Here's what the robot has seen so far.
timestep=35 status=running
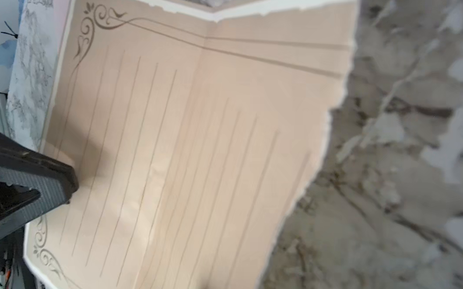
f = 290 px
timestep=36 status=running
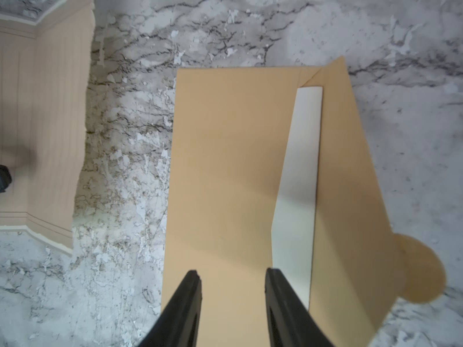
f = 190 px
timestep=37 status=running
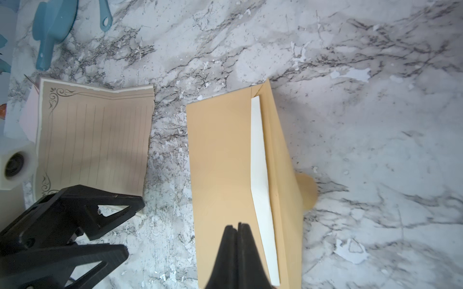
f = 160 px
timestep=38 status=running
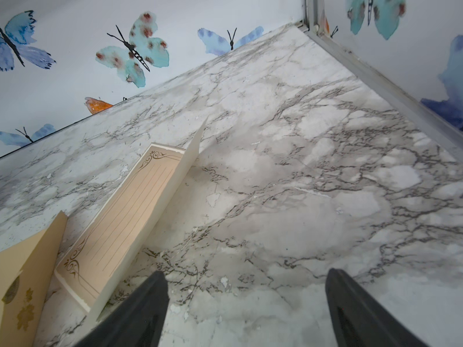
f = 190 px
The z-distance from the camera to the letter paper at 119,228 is 9.3 in.
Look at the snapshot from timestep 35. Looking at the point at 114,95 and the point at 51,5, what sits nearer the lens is the point at 114,95.
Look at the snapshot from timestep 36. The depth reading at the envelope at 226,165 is 5.6 in.
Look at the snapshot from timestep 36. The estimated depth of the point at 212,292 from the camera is 5.6 in.
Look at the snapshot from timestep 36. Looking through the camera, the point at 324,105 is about 5.1 in away.
